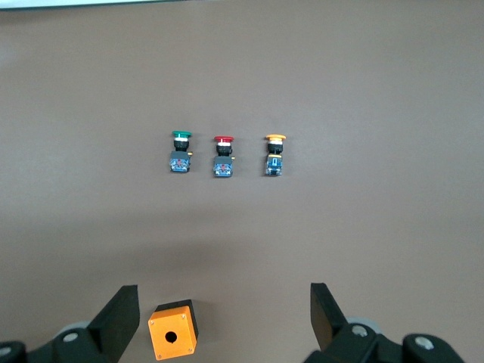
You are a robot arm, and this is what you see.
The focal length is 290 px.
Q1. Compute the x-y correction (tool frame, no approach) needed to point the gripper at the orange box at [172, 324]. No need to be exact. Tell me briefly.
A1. It needs 5 in to the left and 10 in down.

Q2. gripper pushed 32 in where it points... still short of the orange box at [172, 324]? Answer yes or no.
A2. No

